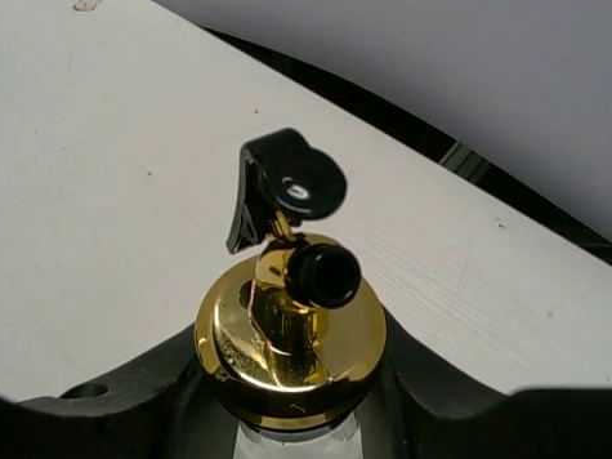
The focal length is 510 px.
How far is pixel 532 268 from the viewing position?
0.387 meters

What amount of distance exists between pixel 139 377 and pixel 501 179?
0.425m

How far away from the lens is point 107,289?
39.0 centimetres

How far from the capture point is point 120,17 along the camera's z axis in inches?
22.23

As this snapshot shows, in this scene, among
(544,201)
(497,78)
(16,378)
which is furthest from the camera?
(544,201)

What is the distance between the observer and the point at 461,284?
0.382 metres

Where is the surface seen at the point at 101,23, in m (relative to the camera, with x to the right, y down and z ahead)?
(-0.222, -0.223, 0.559)

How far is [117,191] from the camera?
1.441 ft

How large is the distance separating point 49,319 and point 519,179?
404mm

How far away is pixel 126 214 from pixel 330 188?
1.190ft

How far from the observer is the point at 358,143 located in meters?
0.458

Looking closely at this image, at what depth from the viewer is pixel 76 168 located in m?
0.453

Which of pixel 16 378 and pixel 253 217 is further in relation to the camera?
pixel 16 378

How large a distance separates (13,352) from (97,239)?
0.103 m

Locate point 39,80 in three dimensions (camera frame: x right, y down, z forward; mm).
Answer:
(-267, -149, 515)

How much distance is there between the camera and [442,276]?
15.20 inches

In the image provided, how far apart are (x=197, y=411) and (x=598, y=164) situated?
0.384 metres

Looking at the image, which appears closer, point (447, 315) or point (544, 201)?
point (447, 315)

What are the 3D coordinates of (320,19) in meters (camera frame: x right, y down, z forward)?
(0.014, -0.196, 0.477)

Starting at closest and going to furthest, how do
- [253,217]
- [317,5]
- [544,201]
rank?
[253,217] < [544,201] < [317,5]

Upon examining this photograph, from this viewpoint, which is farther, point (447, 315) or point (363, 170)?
point (363, 170)

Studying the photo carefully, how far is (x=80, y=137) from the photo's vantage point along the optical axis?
18.61 inches

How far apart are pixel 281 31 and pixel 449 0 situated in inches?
7.93
